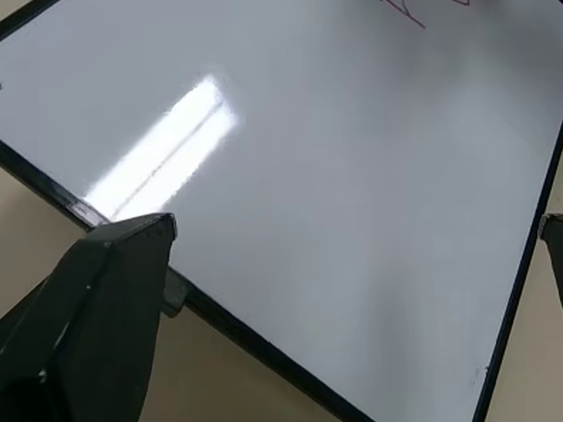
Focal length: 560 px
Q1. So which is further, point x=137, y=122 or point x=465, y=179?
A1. Point x=465, y=179

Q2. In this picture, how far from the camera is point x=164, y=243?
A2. 10.4 centimetres

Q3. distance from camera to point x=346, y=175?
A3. 19.2 centimetres

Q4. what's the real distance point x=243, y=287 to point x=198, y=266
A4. 1.5 centimetres

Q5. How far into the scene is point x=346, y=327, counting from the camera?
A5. 17.3 centimetres

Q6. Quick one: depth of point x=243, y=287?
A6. 16.2 centimetres

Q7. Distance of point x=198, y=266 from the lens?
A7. 15.8 centimetres

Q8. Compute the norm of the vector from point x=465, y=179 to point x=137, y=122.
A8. 12.5 centimetres

